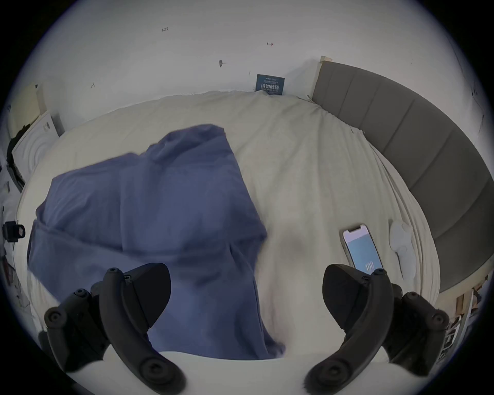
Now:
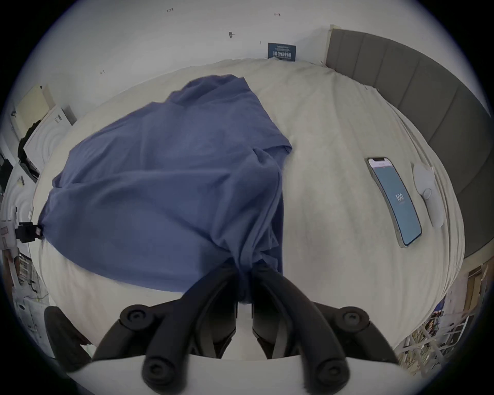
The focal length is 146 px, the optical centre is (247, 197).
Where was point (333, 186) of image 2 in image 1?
[302, 271]
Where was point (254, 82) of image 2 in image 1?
[237, 134]
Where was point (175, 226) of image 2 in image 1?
hidden
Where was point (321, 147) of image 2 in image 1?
[297, 228]
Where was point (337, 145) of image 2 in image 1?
[313, 223]
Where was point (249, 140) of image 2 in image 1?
[227, 226]
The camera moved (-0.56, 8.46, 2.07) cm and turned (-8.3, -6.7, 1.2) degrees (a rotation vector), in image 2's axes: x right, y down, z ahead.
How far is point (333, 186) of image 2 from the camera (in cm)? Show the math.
In image 1: (302, 271)
Lens distortion: too large to triangulate
Depth by eye ≈ 15.2 cm
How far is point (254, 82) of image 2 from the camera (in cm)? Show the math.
In image 1: (237, 134)
Lens distortion: too large to triangulate
Depth by eye ≈ 29.8 cm
